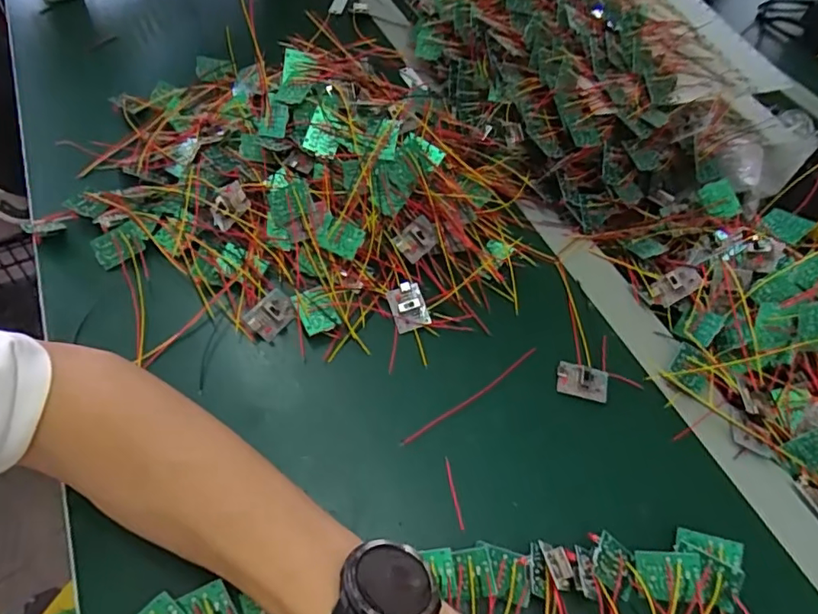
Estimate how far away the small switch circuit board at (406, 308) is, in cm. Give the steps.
Edge pixels: (400, 283), (416, 329)
Actual size ~ 3.7 cm
Size in the image = sqrt((416 - 400)**2 + (329 - 283)**2) = 49 px
Focal length ~ 550 px
Distance = focal length * actual size / size in the image = 550 * 3.7 / 49 = 41.5 cm
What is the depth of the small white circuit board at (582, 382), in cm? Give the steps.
Edge pixels: (556, 375), (608, 388)
Actual size ~ 3.9 cm
Size in the image = sqrt((608 - 556)**2 + (388 - 375)**2) = 54 px
Distance = focal length * actual size / size in the image = 550 * 3.9 / 54 = 39.7 cm
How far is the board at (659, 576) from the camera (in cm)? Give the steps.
Edge pixels: (635, 567), (702, 567)
Actual size ~ 3.9 cm
Size in the image = 702 - 635 = 67 px
Distance = focal length * actual size / size in the image = 550 * 3.9 / 67 = 32.0 cm
